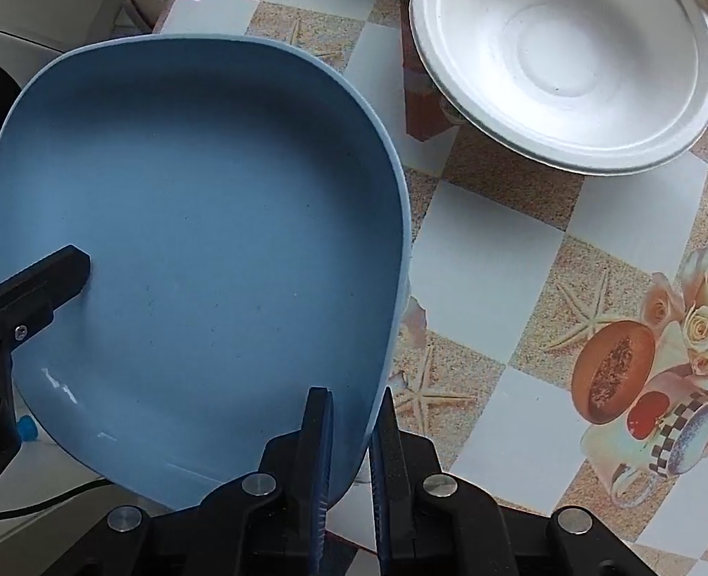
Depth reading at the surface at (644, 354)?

17.6 cm

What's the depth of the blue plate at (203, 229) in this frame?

14.4 cm

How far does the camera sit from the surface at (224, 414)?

15.6 cm

